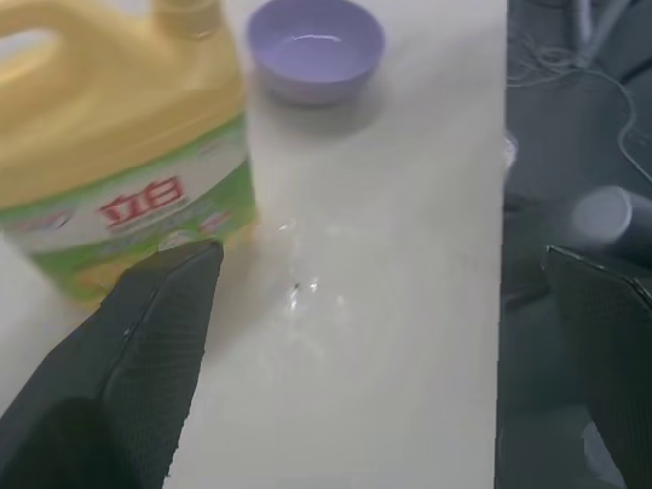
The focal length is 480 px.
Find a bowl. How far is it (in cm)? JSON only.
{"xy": [316, 44], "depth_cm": 45.2}
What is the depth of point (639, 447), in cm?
7.0
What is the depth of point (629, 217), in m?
0.445
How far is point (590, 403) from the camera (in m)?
0.082
